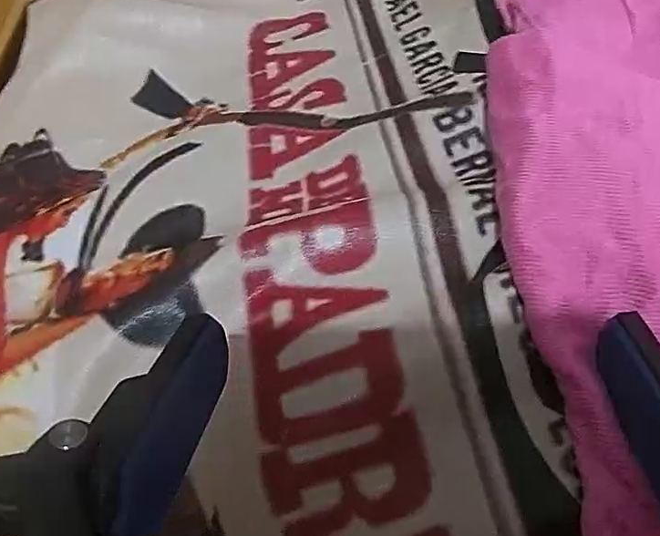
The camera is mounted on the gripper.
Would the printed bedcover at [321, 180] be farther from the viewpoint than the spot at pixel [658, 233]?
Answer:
Yep.
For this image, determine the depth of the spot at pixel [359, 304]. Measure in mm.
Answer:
140 mm.
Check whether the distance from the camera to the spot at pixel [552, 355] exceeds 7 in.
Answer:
Nope.
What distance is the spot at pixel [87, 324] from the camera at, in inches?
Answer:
6.0 in.
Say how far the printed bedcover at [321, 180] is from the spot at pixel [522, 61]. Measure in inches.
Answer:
2.9 in.
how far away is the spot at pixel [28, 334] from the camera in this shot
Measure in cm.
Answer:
15.5 cm.
